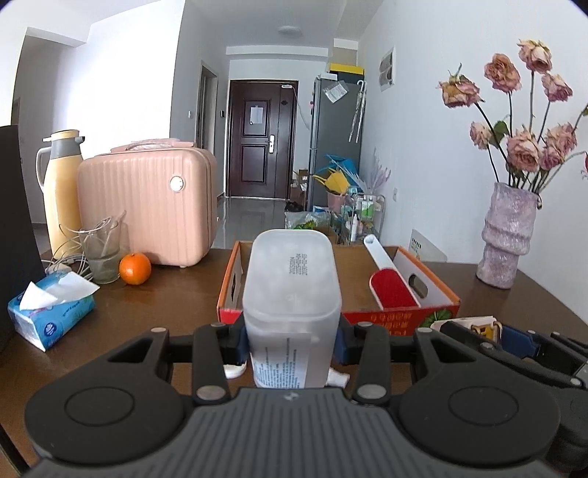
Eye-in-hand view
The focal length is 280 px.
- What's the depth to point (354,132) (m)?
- 2.84 m.
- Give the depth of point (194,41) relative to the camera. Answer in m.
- 2.42 m.
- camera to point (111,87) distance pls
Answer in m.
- 2.16 m.
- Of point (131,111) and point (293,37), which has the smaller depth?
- Point (131,111).
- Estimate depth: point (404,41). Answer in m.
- 1.48 m.
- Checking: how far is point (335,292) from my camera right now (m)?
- 0.11 m.
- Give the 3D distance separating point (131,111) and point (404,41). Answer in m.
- 2.63 m.
